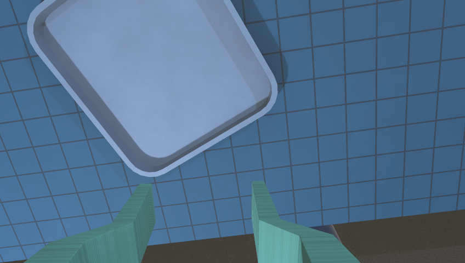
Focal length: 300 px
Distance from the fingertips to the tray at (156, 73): 8.8 in.
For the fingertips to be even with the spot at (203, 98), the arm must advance 8.3 in.
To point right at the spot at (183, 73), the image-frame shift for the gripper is up.
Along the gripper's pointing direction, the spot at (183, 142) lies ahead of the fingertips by 8.3 in.
